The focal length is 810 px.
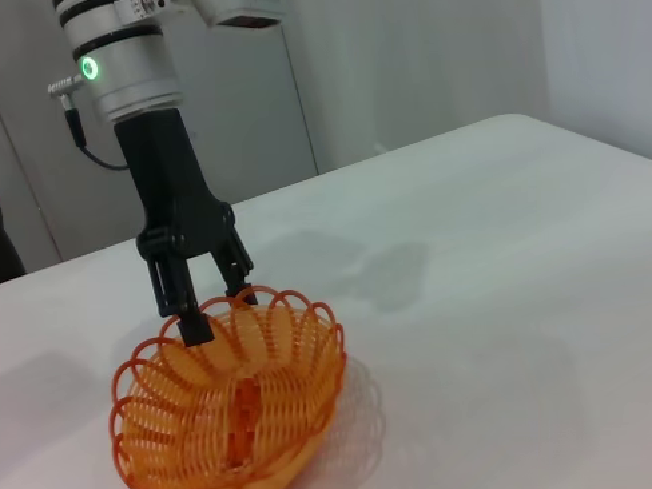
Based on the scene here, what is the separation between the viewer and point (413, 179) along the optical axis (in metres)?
0.808

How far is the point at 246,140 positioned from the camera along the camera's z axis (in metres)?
2.193

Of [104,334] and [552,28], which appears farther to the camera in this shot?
[552,28]

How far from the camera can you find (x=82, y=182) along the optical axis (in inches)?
84.63

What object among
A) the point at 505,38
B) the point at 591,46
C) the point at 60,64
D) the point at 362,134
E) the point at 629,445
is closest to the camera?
the point at 629,445

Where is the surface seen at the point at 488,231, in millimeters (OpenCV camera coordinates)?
(137, -11, 678)

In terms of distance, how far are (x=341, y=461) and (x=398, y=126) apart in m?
1.015

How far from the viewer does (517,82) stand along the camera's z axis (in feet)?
3.144

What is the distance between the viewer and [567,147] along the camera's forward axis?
2.645 feet

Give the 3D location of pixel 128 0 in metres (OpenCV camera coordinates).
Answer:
(-0.108, -0.134, 0.446)

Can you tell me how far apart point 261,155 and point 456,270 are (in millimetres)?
1631

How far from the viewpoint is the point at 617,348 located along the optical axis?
0.509m

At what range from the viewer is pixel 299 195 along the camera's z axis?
2.709 ft

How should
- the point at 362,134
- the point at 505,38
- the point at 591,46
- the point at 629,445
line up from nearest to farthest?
the point at 629,445, the point at 591,46, the point at 505,38, the point at 362,134

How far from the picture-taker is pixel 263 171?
2239 millimetres

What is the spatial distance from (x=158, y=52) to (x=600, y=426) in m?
0.325

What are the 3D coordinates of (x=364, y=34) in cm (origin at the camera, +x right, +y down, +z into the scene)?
(6.8, -37.7, 143.9)

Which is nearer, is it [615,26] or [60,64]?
[615,26]

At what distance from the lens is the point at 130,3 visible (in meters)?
0.446

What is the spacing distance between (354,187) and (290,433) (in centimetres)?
41.0

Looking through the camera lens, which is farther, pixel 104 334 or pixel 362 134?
pixel 362 134

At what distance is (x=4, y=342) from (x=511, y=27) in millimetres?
635

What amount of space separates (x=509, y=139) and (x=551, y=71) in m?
0.093
